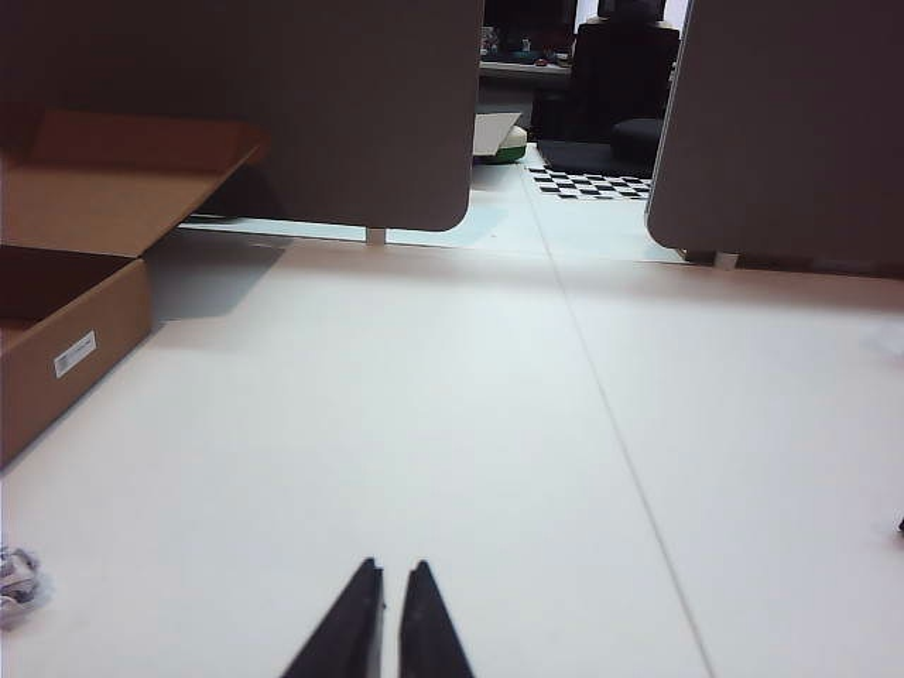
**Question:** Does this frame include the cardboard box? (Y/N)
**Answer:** Y

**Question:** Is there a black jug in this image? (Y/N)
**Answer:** N

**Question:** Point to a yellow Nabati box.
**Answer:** no yellow Nabati box visible

